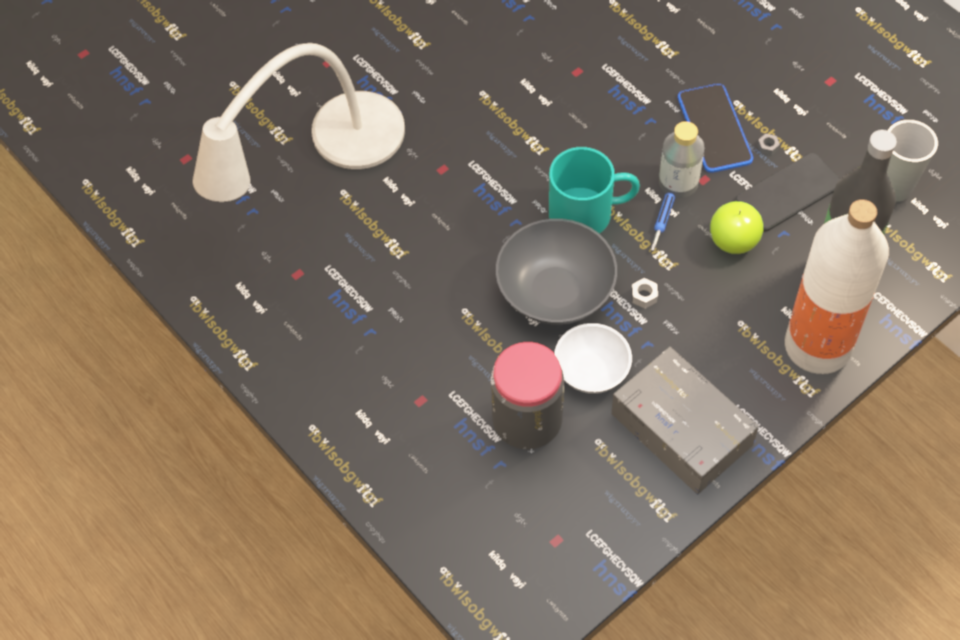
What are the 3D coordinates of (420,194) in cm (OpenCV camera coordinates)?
(-8.3, -17.5, 219.2)

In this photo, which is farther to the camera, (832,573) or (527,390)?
(832,573)

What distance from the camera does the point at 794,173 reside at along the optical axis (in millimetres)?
2185

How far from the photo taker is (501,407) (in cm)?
191.5

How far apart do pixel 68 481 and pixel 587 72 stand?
3.992 ft

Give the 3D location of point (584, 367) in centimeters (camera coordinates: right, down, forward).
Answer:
(13.6, 6.2, 204.5)

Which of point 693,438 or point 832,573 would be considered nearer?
point 693,438

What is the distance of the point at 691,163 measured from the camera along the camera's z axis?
211.1 cm

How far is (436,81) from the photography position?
7.516 ft

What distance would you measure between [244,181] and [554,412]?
18.99 inches

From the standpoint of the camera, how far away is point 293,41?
233.5 cm

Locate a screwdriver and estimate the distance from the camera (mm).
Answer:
(663, 217), 2147 mm

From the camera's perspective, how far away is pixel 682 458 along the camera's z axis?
1.921m

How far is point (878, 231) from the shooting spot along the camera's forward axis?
1.827 metres

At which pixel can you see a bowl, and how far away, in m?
(593, 358), 2.051 m

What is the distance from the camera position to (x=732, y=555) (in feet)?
8.891

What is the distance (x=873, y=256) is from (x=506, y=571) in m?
0.575

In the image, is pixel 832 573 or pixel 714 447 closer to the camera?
pixel 714 447

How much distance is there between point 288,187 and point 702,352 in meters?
0.621
